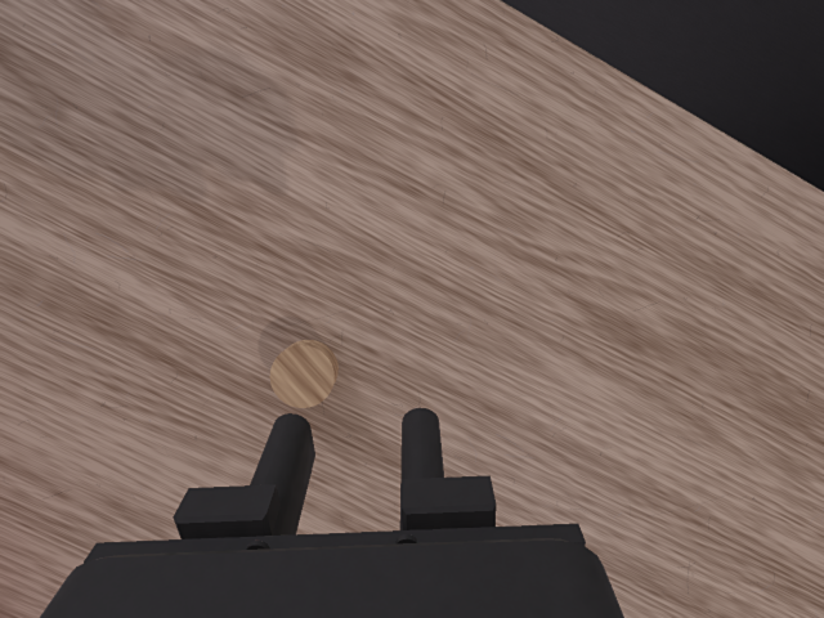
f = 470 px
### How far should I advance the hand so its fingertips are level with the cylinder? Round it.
about 0.11 metres

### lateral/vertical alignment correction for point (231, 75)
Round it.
left: 0.09 metres, up: 0.11 metres

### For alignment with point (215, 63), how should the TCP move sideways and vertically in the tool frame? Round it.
left: 0.10 metres, up: 0.12 metres

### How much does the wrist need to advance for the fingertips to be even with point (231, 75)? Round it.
about 0.20 metres

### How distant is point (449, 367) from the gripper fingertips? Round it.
about 0.16 metres

